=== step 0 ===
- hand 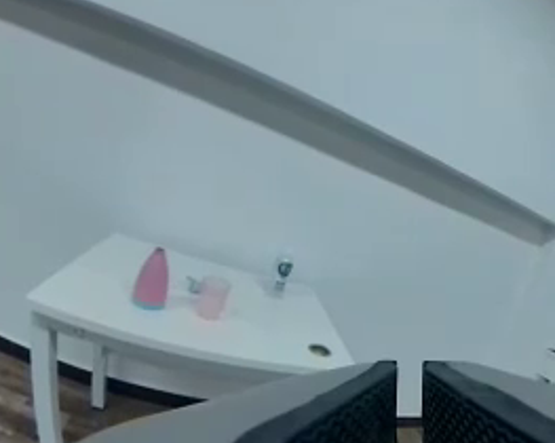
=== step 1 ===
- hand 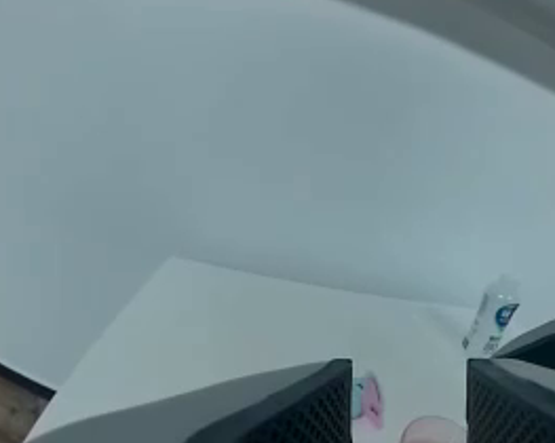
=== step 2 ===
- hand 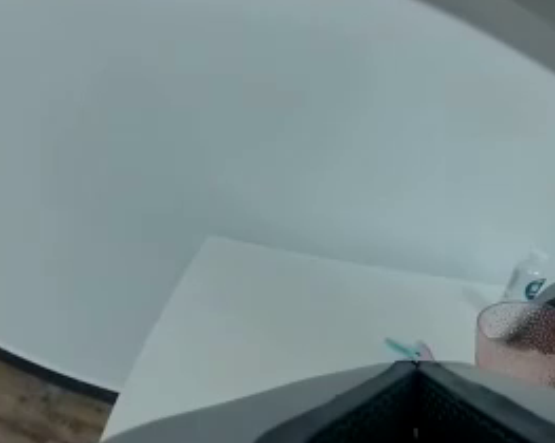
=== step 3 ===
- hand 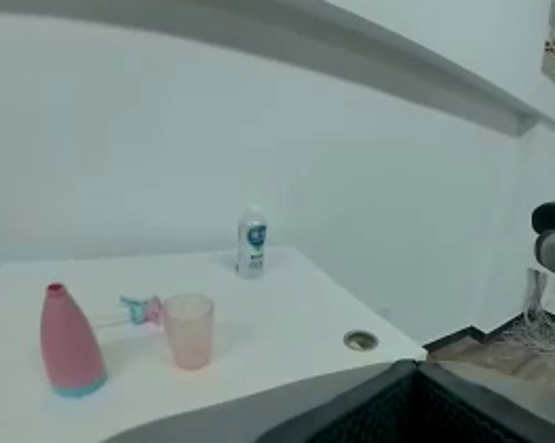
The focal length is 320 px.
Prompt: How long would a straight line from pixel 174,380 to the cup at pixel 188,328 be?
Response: I get 9.0 cm.

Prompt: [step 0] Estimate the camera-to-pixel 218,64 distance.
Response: Maybe 125.7 cm.

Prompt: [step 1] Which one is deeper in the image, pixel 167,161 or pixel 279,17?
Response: Pixel 167,161 is further away.

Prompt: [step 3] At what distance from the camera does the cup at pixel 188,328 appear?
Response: Roughly 48.3 cm.

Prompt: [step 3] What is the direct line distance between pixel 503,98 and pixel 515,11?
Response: Roughly 41.4 cm.

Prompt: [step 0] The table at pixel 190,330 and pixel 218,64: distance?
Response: 97.3 cm or so.

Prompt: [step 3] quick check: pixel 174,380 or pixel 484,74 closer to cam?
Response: Going with pixel 174,380.

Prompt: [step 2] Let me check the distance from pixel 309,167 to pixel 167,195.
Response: Close to 31.4 cm.

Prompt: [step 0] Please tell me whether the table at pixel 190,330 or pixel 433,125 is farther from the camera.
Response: Looks like pixel 433,125.

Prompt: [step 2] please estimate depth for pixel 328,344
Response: About 46.1 cm from the camera.

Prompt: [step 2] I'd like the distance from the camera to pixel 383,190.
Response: Estimated at 66.2 cm.

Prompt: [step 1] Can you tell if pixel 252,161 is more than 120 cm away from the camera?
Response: nope

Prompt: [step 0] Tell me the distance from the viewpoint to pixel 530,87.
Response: Maybe 116.2 cm.

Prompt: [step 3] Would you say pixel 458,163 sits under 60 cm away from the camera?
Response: nope

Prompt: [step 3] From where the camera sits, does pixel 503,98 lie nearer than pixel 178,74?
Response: nope

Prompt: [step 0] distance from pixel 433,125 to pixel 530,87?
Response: ~64.7 cm

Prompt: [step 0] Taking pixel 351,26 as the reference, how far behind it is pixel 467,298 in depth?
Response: By about 38.6 cm.

